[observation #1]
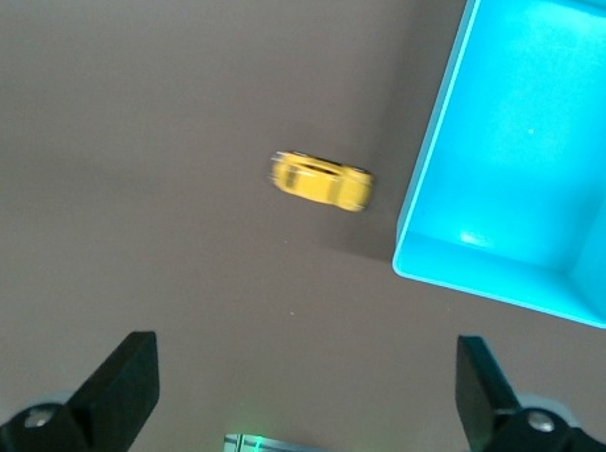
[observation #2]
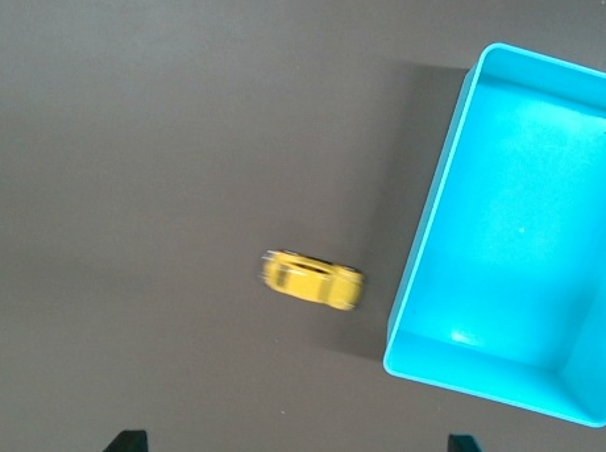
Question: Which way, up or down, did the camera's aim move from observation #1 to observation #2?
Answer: up

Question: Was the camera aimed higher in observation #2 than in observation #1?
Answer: yes

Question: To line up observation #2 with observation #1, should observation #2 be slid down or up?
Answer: up

